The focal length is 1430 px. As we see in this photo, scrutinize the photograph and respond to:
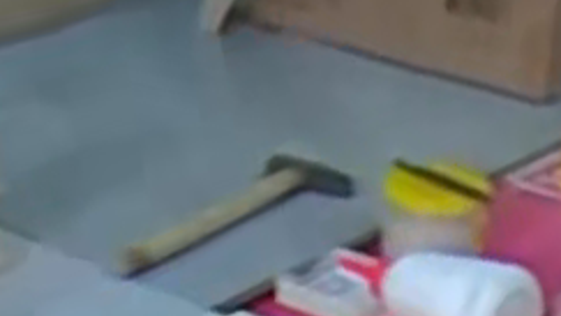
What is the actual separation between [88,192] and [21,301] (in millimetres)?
132

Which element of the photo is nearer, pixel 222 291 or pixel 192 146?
pixel 222 291

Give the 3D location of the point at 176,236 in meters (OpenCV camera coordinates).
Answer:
(-0.073, 0.055, 1.001)

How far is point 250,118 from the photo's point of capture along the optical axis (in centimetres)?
127.4

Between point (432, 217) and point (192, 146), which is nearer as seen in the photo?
point (432, 217)

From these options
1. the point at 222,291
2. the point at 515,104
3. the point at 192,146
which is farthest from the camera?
the point at 515,104

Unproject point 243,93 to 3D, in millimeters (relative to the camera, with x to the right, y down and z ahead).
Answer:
(-36, -62, 1370)

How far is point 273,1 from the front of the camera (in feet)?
5.18

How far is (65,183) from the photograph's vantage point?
3.393 feet

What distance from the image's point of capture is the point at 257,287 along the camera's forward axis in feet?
3.24

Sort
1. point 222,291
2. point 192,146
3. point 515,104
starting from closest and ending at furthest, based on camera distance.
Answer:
point 222,291 < point 192,146 < point 515,104

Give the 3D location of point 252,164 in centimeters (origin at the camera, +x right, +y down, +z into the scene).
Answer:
(-2.3, 0.6, 116.2)

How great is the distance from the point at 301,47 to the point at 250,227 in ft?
1.71

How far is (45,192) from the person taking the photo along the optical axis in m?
1.00

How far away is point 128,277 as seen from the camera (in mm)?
951

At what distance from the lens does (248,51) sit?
1.54 metres

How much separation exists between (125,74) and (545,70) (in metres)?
0.41

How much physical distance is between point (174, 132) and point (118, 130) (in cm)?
4.8

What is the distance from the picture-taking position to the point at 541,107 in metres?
1.42

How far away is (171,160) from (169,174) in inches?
1.30

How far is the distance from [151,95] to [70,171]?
281 mm

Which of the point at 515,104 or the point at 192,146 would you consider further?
the point at 515,104

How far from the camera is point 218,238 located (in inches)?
40.48
